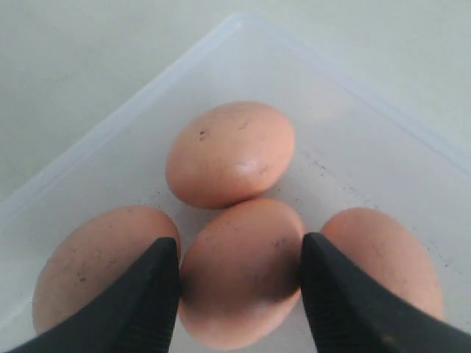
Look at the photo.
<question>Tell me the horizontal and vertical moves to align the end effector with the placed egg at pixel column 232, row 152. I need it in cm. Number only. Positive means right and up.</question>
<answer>[-0.2, 3.1]</answer>
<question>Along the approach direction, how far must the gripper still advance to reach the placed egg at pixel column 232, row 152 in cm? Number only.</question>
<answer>2.4</answer>
